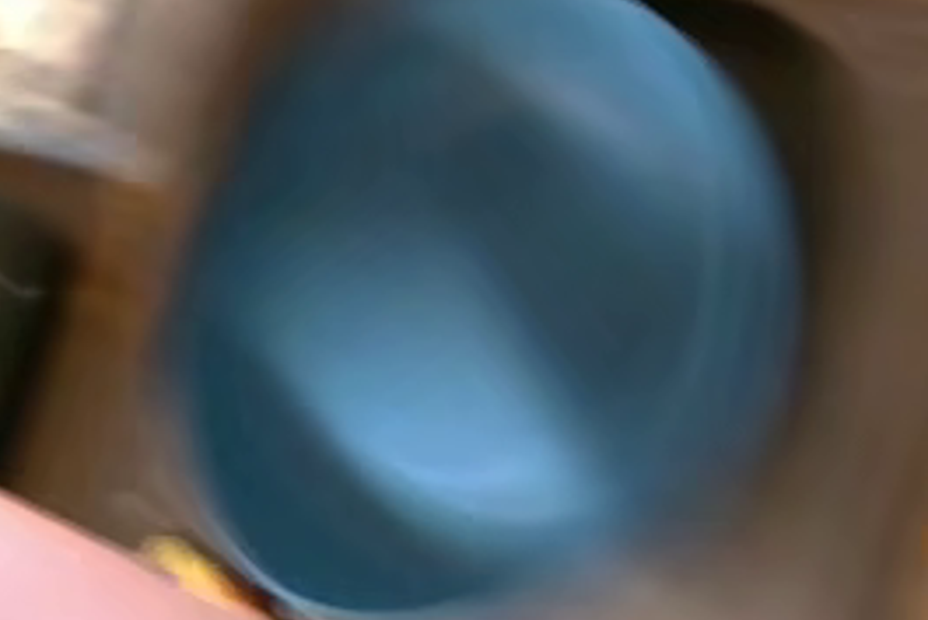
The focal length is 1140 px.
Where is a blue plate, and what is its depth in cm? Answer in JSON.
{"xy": [485, 317], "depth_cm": 37.8}
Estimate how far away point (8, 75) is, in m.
0.46
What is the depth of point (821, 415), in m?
0.32
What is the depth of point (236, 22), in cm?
47.2
